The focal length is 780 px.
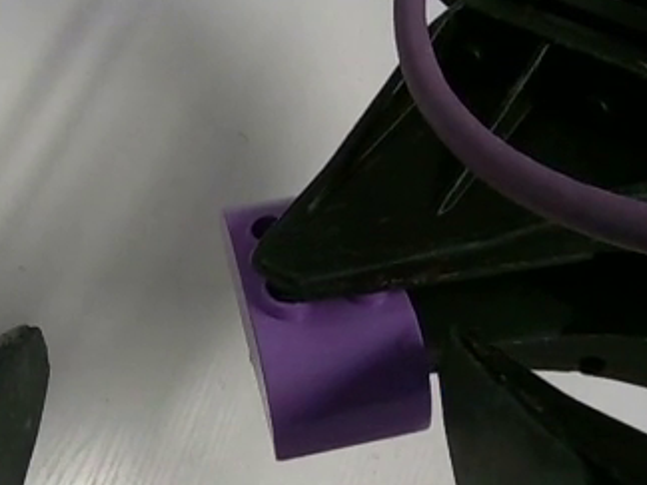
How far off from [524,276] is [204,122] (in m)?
0.29

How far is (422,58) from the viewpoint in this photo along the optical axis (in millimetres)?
154

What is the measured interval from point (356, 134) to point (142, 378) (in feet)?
0.79

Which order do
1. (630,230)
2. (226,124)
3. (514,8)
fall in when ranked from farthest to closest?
(226,124), (514,8), (630,230)

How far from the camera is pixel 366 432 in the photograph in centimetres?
15.8

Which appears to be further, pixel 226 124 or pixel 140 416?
pixel 226 124

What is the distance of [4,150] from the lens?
1.213 ft

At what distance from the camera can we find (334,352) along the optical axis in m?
0.15

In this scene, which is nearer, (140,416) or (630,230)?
(630,230)

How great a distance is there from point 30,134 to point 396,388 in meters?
0.29

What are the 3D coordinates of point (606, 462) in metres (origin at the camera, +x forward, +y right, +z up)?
(0.087, 0.031, -0.024)

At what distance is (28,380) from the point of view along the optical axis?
13.7cm

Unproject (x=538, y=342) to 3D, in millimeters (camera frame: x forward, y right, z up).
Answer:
(177, 48, -22)

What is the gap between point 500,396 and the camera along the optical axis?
114 mm

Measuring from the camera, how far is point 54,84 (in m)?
0.39

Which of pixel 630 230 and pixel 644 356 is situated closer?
pixel 630 230

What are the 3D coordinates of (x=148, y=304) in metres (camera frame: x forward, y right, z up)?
(0.381, -0.087, -0.031)

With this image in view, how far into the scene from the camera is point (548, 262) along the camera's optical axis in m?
0.16

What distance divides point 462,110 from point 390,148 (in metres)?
0.02

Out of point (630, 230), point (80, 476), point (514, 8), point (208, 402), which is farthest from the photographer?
point (208, 402)

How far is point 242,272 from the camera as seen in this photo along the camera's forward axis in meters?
0.16

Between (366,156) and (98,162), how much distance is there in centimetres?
26.0

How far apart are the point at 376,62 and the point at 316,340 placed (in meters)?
0.38
